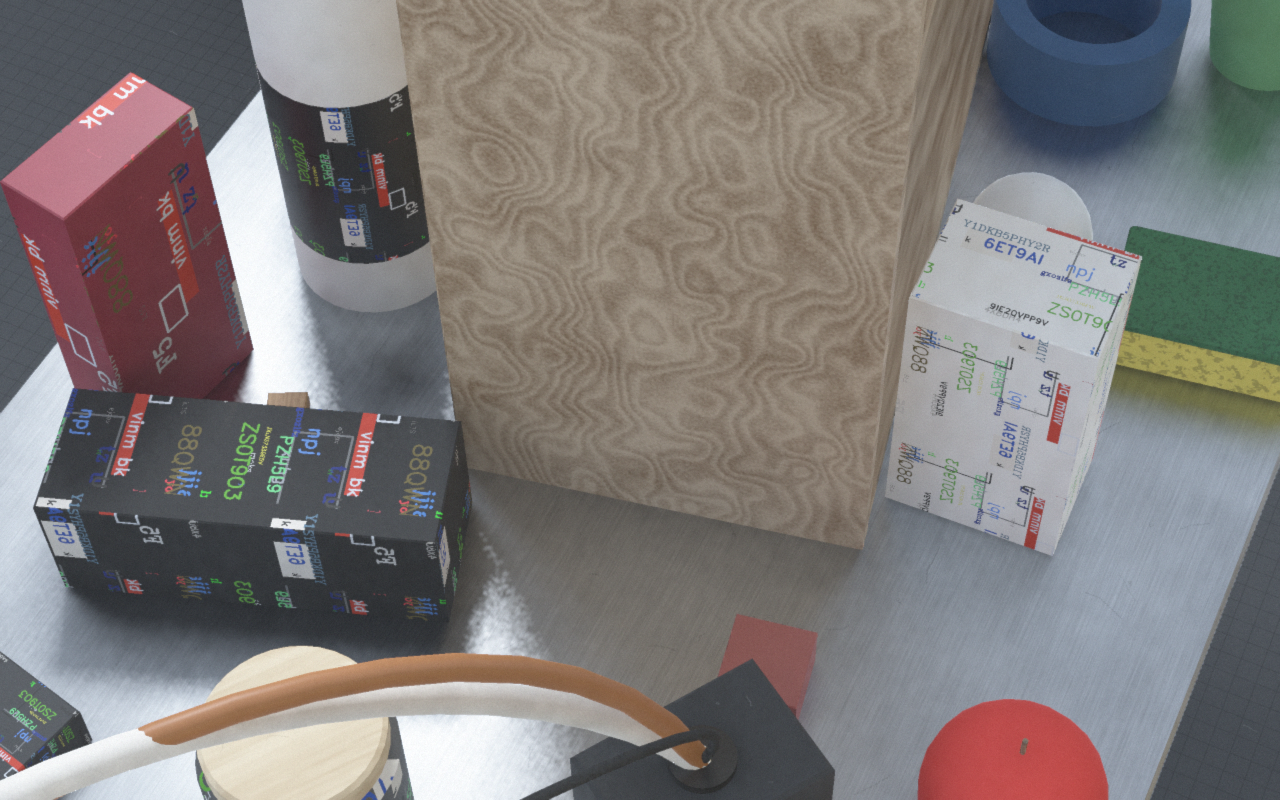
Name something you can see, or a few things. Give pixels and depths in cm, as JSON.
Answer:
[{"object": "box", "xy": [257, 504], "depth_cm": 105.2}]

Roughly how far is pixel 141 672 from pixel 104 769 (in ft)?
1.137

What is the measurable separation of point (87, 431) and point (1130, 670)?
0.505 meters

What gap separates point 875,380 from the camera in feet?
3.300

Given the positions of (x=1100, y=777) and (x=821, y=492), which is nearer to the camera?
(x=1100, y=777)

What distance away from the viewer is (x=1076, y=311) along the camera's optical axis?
1000mm

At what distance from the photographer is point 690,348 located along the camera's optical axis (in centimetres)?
102.2

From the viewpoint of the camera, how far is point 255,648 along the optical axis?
108.8 cm

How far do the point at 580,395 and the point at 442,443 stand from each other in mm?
69

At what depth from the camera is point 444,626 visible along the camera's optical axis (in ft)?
3.586

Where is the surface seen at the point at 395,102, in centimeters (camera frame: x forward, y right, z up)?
(109.5, -11.7, 14.3)

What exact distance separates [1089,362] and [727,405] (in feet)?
0.548

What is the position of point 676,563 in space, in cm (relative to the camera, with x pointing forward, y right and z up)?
(111.2, 1.8, -8.0)

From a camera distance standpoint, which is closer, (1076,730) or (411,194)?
(1076,730)

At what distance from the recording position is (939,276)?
1.013 metres

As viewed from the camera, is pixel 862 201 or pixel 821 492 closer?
pixel 862 201

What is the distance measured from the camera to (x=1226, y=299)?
45.65 inches

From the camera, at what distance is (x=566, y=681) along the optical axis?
84.9cm
